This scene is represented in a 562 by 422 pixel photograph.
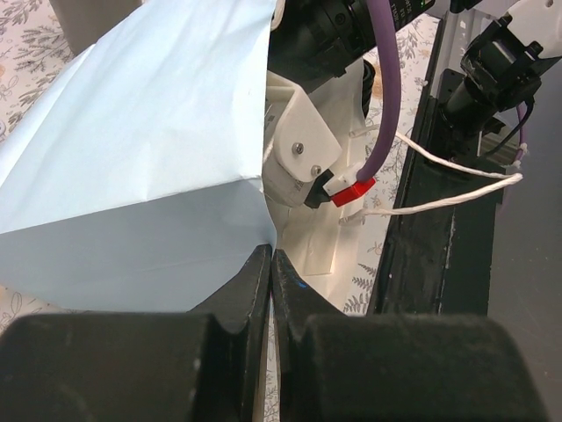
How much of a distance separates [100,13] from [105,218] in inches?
13.50

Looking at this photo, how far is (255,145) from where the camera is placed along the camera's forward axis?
0.120m

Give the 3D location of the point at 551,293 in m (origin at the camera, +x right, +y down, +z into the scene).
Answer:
(0.333, 0.095, 0.409)

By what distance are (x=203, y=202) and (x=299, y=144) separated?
5.4 cm

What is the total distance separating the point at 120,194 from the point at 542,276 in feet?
1.588

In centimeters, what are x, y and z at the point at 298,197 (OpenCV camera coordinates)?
(1.2, -0.8, 17.1)

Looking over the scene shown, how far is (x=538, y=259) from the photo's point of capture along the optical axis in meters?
0.427

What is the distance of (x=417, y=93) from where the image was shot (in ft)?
1.702

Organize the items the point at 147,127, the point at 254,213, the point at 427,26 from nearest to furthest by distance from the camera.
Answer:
1. the point at 254,213
2. the point at 147,127
3. the point at 427,26

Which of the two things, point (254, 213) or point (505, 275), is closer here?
point (254, 213)

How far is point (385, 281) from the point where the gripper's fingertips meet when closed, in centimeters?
26.9

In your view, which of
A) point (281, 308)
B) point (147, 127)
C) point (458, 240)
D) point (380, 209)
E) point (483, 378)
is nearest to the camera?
point (483, 378)

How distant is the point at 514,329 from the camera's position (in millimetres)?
381

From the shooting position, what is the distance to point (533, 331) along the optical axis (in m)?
0.383

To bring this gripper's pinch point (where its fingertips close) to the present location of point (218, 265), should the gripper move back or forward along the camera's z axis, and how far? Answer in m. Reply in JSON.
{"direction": "forward", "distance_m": 0.021}

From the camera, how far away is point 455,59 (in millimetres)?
569

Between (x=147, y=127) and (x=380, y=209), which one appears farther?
(x=380, y=209)

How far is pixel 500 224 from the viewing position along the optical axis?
17.34 inches

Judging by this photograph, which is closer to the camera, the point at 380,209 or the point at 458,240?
the point at 380,209

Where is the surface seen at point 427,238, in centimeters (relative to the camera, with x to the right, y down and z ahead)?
(18.4, 2.9, 41.3)

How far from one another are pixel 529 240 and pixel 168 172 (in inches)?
18.79

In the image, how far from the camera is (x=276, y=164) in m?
0.157

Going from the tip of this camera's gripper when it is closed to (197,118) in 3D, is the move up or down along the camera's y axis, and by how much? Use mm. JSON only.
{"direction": "up", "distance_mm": 57}

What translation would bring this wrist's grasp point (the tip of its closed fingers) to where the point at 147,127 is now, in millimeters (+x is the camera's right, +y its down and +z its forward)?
(-57, -58, 9)

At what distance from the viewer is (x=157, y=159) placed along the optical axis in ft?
0.487

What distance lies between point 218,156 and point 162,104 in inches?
2.08
